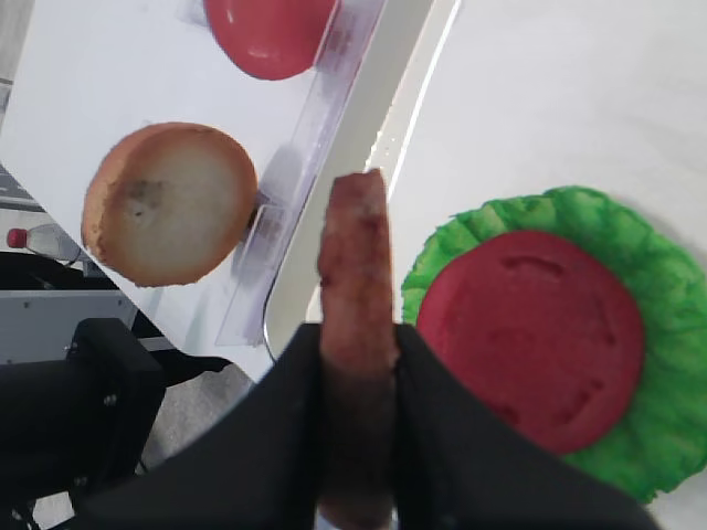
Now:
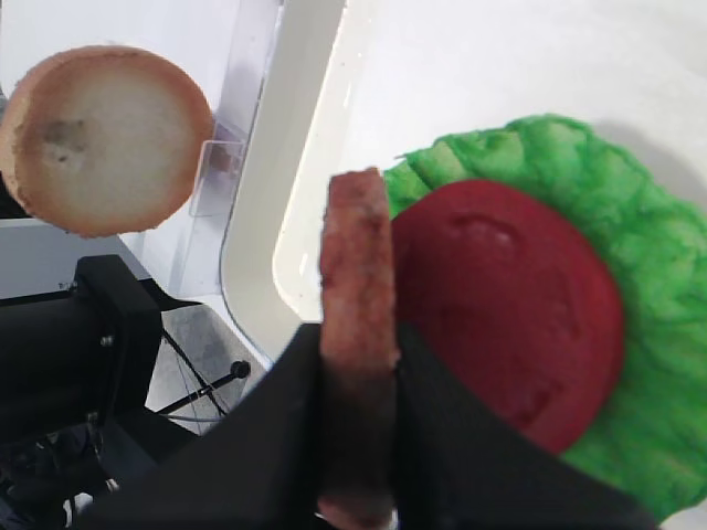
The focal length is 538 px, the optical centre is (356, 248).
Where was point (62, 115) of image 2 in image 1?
[147, 176]
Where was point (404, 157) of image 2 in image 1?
[456, 216]
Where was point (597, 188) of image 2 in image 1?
[613, 238]
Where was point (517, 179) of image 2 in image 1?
[552, 231]
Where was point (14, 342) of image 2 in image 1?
[21, 397]
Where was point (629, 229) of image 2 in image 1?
[638, 266]
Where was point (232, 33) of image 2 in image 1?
[278, 121]
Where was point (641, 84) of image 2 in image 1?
[633, 170]
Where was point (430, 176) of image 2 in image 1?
[479, 230]
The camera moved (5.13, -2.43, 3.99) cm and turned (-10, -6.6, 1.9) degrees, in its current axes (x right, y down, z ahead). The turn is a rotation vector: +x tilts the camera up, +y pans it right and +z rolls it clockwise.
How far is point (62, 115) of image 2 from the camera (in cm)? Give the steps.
Match in image 1: (147, 176)
Lens distortion: small
With the camera's turn undone = (147, 176) rotated by (10, 6.6, -1.9) degrees = (205, 88)
Disparity in x = 205 − 62 = 143 px
Pixels from centre = 205 − 356 = -151 px
Depth = (focal length × move right − pixels from centre × move ahead) / disparity = (538 × 5.13 − (-151) × 3.99) / 143 = (2759.94 − (-602.49)) / 143 = 3362.43 / 143 = 23.5 cm
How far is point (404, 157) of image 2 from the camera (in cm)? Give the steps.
Match in image 1: (456, 216)
Lens distortion: small
With the camera's turn undone = (456, 216) rotated by (10, 6.6, -1.9) degrees = (523, 113)
Disparity in x = 523 − 404 = 119 px
Pixels from centre = 523 − 356 = 167 px
Depth = (focal length × move right − pixels from centre × move ahead) / disparity = (538 × 5.13 − 167 × 3.99) / 119 = (2759.94 − 666.33) / 119 = 2093.61 / 119 = 17.6 cm
